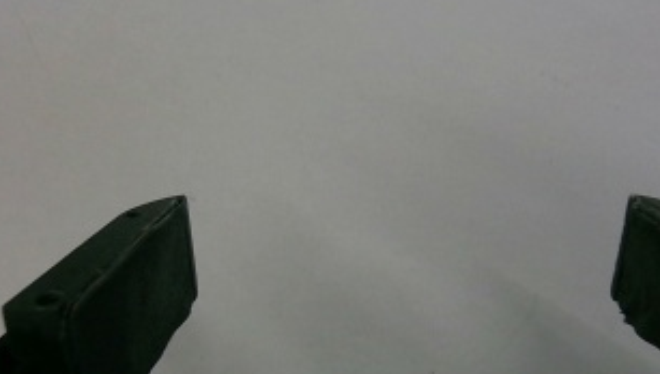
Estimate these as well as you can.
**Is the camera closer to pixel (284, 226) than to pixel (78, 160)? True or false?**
True.

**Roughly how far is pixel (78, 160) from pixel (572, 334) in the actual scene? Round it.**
6 inches.

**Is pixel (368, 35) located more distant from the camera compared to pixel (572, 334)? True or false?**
True.

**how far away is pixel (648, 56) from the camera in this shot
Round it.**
7 inches.

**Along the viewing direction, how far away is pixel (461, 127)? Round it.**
6 inches.

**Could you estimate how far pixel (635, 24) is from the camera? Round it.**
7 inches.

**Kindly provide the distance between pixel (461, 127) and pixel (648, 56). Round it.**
3 inches.

